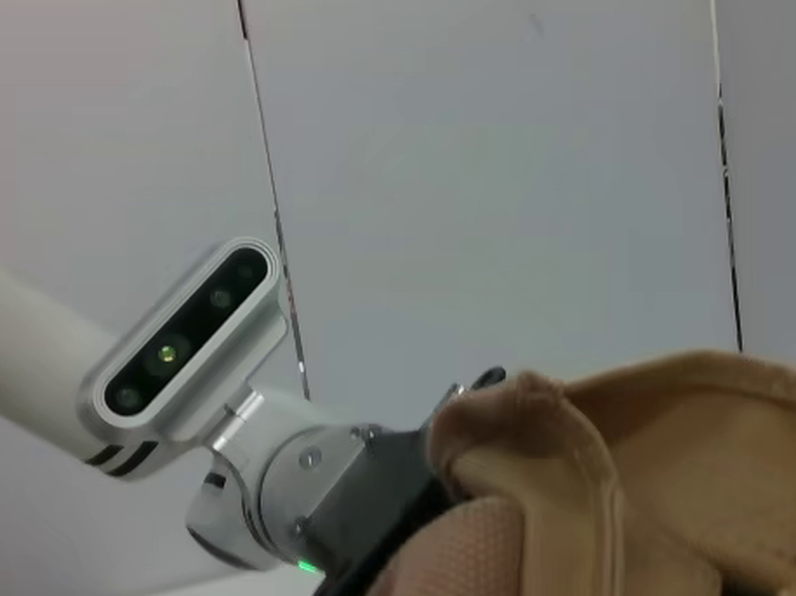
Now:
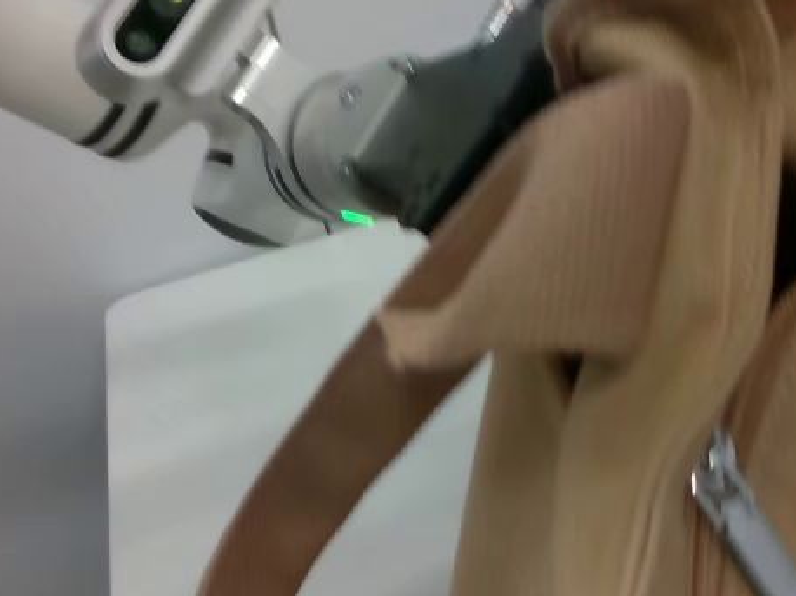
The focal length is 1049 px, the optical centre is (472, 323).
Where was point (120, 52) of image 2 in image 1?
[109, 407]
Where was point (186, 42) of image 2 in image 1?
[172, 399]
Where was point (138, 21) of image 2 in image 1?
[128, 380]
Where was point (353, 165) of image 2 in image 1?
[304, 525]
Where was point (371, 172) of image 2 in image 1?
[316, 535]
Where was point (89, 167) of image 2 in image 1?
[104, 474]
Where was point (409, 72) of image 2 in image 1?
[370, 439]
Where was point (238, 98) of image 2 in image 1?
[218, 446]
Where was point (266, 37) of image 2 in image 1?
[254, 392]
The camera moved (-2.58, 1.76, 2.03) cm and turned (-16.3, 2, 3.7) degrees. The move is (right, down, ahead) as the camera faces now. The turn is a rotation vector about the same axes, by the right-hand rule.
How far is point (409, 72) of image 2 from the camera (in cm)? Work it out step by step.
In image 1: (370, 439)
Lens distortion: small
Without the rotation = (370, 439) rotated by (16.3, -2, -3.7) degrees = (330, 146)
Disparity in x = 330 - 409 = -79 px
Pixels from centre = 330 - 472 = -142 px
Depth = (focal length * move right - pixels from centre * move ahead) / disparity = (1049 * (-2.58) - (-142) * 2.03) / (-79) = (-2706.42 - (-288.26)) / (-79) = -2418.16 / (-79) = 30.6 cm
